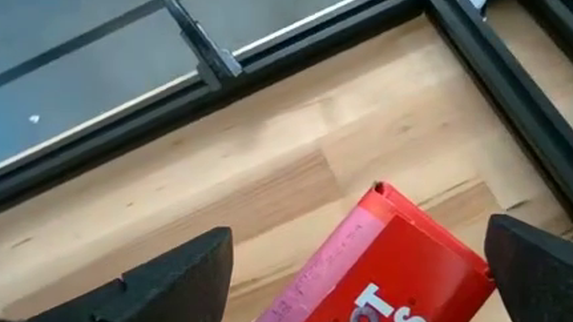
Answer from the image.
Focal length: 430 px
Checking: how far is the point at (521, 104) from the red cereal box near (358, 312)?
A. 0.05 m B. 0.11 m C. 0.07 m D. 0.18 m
D
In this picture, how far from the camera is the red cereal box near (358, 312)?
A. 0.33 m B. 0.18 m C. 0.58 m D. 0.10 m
D
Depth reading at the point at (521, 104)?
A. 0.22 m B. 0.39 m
A
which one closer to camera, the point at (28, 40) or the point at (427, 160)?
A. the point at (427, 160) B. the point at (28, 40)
A
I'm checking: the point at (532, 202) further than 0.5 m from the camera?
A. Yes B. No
B
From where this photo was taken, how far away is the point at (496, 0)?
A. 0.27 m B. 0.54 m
A
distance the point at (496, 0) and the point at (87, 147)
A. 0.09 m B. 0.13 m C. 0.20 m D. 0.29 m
D
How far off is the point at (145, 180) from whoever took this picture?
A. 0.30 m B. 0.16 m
A
